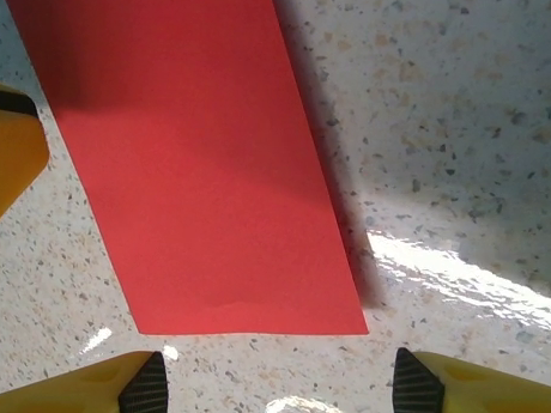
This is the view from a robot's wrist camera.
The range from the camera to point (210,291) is sixteen centimetres.
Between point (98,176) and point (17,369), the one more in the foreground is point (98,176).
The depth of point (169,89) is fourteen centimetres.
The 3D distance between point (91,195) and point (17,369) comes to sixteen centimetres.
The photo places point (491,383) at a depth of seven centimetres.
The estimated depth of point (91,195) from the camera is seventeen centimetres.
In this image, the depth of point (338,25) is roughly eleven centimetres.
